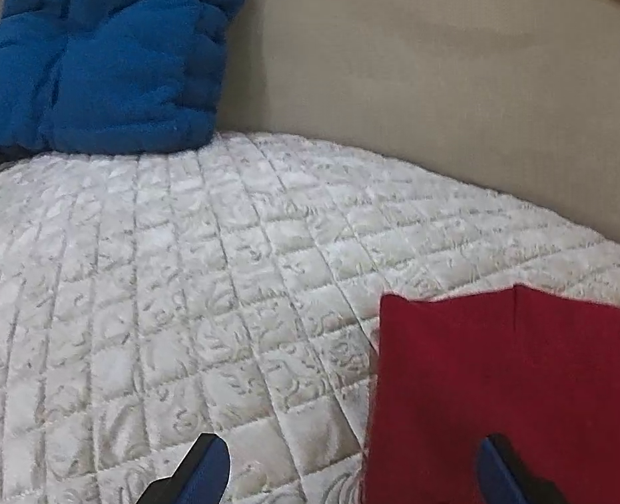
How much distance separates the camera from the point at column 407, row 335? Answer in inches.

7.5 in.

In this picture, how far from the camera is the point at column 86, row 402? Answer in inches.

7.1 in.

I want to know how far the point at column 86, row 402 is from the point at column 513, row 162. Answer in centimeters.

39.5 cm.

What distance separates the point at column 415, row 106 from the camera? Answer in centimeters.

38.7 cm.

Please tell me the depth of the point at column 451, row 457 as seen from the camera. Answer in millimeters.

146 mm.

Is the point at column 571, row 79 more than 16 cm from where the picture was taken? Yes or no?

Yes.

